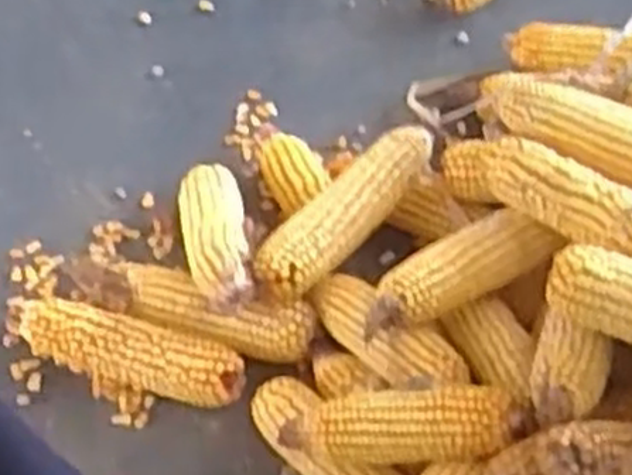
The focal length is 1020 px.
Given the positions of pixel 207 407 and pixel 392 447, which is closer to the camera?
pixel 392 447

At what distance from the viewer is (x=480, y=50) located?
3.105 feet

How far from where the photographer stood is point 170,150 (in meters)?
0.889

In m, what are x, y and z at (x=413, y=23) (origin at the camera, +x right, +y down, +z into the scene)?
(0.093, -0.203, 0.964)

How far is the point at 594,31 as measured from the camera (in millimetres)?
884

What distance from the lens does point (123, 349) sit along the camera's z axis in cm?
72.9

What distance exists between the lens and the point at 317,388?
736mm

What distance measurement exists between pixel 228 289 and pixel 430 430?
0.559ft

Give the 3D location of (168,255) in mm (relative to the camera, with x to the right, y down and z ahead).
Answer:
(-119, 14, 827)

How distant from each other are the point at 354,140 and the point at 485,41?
0.175m

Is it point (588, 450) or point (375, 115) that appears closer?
point (588, 450)

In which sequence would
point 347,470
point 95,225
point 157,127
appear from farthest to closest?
point 157,127, point 95,225, point 347,470

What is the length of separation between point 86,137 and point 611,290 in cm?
47.4

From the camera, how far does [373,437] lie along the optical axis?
2.133 feet

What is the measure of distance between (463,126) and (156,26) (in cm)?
29.7

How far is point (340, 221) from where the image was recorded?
2.404 feet

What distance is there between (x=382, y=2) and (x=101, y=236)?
35.9 cm

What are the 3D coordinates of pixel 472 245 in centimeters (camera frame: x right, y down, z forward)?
(10.9, 0.5, 70.7)

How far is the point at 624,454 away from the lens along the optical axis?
59.3 centimetres

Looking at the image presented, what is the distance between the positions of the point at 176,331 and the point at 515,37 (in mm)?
396

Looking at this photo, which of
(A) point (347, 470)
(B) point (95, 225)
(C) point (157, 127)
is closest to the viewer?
(A) point (347, 470)

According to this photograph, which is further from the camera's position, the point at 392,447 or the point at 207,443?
the point at 207,443

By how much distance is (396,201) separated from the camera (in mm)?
775
